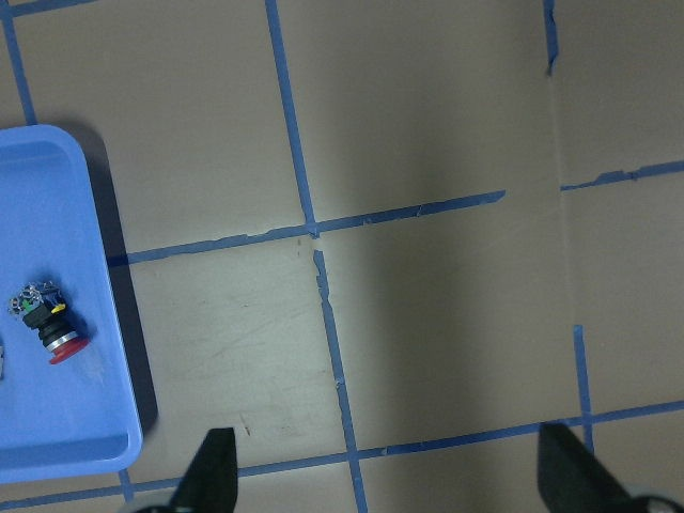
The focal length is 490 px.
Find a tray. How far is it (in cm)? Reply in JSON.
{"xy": [64, 192], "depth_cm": 46.7}
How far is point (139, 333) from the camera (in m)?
0.492
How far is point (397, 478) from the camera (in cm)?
51.5
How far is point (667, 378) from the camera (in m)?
0.497
